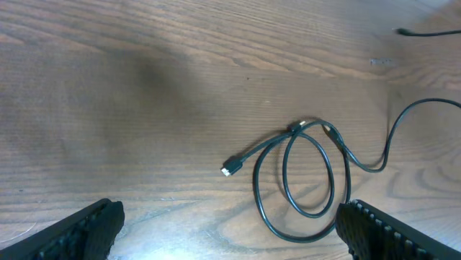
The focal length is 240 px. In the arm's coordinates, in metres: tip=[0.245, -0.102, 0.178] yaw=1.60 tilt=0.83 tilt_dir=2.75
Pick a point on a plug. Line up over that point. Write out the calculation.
Plug: pixel (233, 165)
Going straight down, the gripper lands at: (162, 202)
Offset right in the image ~ 0.081 m
Offset up in the image ~ 0.046 m
Image right, in the arm's axes = (cos(yaw), sin(yaw)) = (cos(1.60), sin(1.60)) = (-0.029, 1.000)
Image up, in the arm's axes = (-sin(yaw), cos(yaw)) = (-1.000, -0.029)
Move = offset right * image right + offset up * image up = 0.081 * (-0.029, 1.000) + 0.046 * (-1.000, -0.029) = (-0.048, 0.080) m
Target = tip + move = (0.245, -0.102) + (-0.048, 0.080) = (0.197, -0.022) m
Distance to move = sqrt((-0.048)**2 + 0.080**2) = 0.093 m
Lined up already (within 0.02 m)? 0.093 >= 0.02, so no
